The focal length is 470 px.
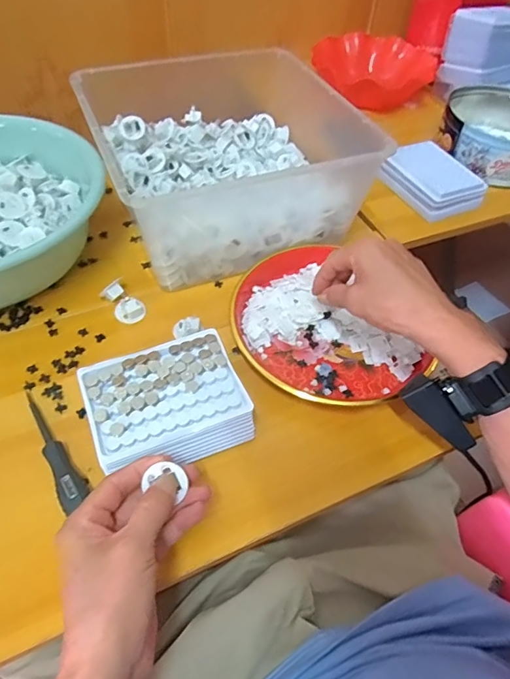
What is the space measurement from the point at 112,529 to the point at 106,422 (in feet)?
0.296

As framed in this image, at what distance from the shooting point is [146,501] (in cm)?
32.0

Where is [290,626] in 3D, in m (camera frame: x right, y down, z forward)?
(0.027, 0.216, 0.351)

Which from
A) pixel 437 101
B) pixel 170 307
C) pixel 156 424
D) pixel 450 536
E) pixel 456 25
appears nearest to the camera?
pixel 156 424

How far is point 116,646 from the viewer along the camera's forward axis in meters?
0.265

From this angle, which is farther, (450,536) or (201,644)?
(450,536)

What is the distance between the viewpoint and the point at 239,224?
0.586 m

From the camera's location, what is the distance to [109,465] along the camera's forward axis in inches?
14.40

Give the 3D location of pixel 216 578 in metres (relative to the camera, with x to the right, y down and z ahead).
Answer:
(-0.035, 0.219, 0.426)

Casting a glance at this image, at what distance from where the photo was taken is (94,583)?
0.278m

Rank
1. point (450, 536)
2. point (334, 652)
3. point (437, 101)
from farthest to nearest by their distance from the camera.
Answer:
point (437, 101), point (450, 536), point (334, 652)

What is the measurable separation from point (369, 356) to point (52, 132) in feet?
1.477

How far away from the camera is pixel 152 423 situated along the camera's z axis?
1.264 feet

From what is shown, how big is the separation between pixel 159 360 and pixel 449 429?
25.8 centimetres

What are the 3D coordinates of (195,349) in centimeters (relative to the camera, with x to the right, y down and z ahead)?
(-5.4, 0.9, 42.9)

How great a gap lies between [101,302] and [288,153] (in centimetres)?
32.8

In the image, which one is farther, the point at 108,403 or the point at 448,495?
the point at 448,495

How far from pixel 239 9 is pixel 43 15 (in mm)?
334

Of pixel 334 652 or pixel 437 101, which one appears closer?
pixel 334 652

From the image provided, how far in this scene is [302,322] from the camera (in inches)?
19.81

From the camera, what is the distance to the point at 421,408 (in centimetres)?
39.9

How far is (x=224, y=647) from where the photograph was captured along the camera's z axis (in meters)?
0.346

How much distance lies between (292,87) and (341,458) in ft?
1.671
